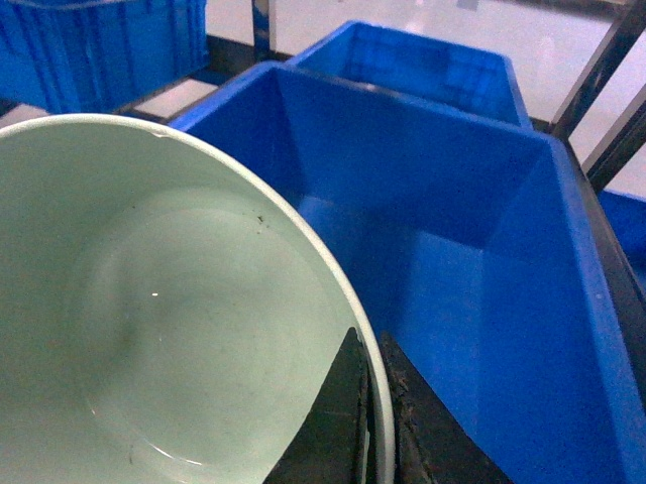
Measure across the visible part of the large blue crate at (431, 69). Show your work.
Physical size ≈ 32.7 cm
Opposite edges: (321, 40), (518, 93)
Size in the image = √((518 - 321)² + (93 - 40)²) = 204 px
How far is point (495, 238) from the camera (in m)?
0.509
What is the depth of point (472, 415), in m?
0.374
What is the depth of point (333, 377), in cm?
7.8
